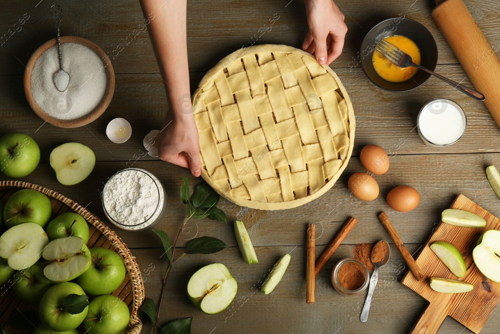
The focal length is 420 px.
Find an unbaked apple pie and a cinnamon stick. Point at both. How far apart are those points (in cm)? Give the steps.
Unbaked apple pie: pixel (272, 127), depth: about 67.6 cm
Cinnamon stick: pixel (310, 266), depth: about 69.8 cm
Offset in the image plane: about 23.8 cm
Depth offset = 69.8 - 67.6 = 2.2 cm
Total distance = sqrt(offset in the image plane^2 + depth offset^2) = sqrt(23.8^2 + 2.2^2) = 23.9 cm
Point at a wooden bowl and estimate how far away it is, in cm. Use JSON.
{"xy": [95, 111], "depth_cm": 68.5}
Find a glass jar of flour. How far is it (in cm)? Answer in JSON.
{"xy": [134, 200], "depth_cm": 64.8}
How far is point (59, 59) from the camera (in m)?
0.69
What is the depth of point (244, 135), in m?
0.68
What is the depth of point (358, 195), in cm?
69.9
